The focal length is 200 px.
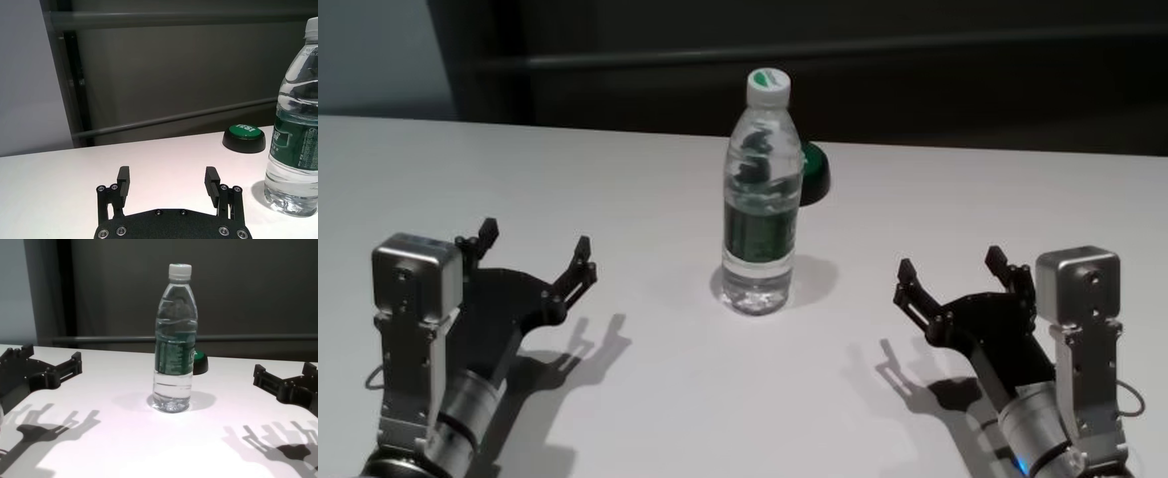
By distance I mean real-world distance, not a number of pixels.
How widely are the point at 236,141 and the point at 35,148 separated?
1.514 ft

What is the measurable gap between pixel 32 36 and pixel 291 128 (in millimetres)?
474

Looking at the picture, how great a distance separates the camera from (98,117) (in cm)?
86.0

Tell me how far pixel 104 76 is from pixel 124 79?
0.083 meters

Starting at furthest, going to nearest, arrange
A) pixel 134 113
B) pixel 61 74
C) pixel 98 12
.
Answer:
pixel 134 113
pixel 98 12
pixel 61 74

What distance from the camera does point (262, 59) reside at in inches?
38.09

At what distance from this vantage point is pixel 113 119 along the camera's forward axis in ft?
2.883

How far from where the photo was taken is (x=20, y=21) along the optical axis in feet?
1.241

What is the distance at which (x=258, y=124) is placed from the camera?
3.584ft

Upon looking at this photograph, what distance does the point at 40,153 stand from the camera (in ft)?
1.419

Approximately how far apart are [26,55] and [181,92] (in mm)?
647

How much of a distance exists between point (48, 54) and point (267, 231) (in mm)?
482

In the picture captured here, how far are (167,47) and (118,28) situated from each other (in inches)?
8.44

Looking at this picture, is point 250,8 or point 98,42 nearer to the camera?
point 98,42

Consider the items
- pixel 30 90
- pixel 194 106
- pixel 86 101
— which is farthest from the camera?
pixel 194 106

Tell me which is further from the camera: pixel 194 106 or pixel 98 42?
pixel 194 106

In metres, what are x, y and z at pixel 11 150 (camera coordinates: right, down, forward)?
(-0.342, 0.073, 0.452)

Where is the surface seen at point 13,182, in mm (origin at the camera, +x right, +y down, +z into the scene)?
(-248, 109, 333)

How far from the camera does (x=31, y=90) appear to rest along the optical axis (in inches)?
16.61

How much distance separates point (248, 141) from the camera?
38.2cm

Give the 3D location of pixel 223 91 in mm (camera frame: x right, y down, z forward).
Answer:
(333, -137, 973)

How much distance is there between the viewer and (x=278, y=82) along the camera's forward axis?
40.73 inches
